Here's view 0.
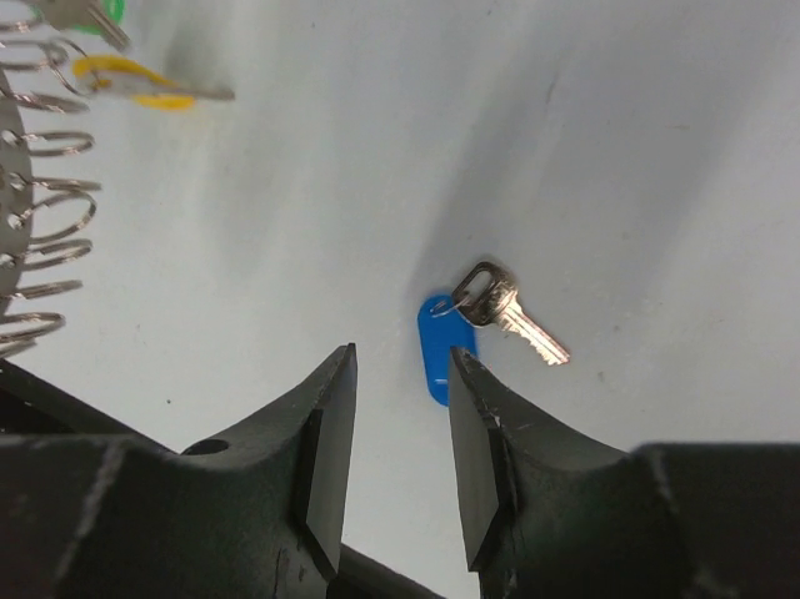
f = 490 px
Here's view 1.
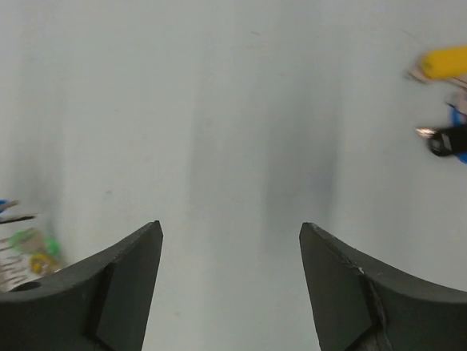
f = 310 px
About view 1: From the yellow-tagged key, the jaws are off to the left as seen in the photo.
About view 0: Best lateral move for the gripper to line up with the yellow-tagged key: left.
